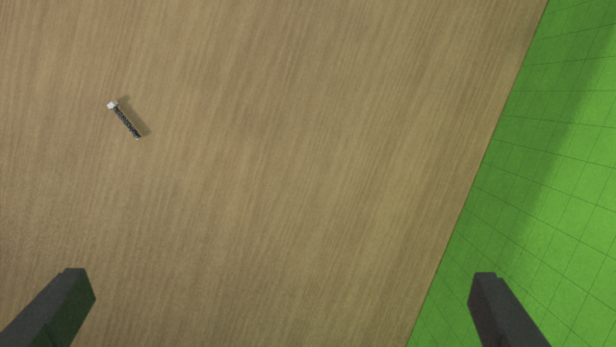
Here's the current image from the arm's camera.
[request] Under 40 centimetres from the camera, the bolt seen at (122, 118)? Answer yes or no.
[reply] Yes
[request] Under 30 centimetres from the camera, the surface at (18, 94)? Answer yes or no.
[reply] Yes
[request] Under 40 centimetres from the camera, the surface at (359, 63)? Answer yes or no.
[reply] Yes
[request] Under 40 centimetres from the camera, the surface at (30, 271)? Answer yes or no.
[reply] Yes
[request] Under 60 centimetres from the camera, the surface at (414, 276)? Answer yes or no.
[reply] Yes
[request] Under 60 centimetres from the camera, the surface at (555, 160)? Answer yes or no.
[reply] Yes
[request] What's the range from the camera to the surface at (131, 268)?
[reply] Maybe 22.2 centimetres.
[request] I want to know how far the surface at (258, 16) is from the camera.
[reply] Close to 20.2 centimetres.
